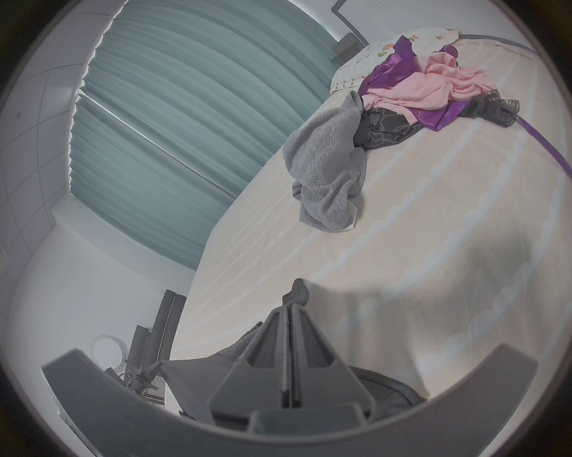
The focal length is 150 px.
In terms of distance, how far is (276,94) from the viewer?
1.022 meters

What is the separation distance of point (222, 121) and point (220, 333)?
1.470m

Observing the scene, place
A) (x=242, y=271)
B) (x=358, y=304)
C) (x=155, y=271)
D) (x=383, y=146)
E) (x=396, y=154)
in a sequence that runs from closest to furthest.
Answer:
1. (x=358, y=304)
2. (x=396, y=154)
3. (x=383, y=146)
4. (x=242, y=271)
5. (x=155, y=271)

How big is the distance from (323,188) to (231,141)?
4.478ft

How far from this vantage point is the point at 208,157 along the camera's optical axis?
1.292 metres

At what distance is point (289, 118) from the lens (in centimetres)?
115.1

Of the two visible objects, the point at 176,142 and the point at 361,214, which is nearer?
the point at 361,214

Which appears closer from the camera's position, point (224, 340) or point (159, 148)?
point (224, 340)

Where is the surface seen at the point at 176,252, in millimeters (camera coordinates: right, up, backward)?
(-1659, -371, -2044)

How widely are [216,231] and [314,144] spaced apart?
1.119m

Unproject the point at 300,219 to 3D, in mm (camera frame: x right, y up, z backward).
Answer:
(26, 16, -276)

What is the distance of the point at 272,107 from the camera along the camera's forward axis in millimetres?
1085

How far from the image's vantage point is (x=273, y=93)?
1.017 meters

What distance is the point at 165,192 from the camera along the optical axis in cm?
143.5

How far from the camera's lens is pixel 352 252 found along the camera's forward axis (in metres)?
0.195

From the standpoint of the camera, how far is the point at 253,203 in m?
0.702

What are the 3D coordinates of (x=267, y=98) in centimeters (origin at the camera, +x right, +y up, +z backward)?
(-15.3, 106.7, -103.5)

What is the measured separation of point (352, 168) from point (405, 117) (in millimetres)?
146

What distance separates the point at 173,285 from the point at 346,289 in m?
2.632

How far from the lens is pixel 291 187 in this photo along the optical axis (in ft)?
1.505

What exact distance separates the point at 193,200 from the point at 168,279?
4.519ft

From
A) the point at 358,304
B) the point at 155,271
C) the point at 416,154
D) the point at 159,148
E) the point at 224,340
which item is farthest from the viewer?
the point at 155,271

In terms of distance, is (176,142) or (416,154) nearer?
(416,154)
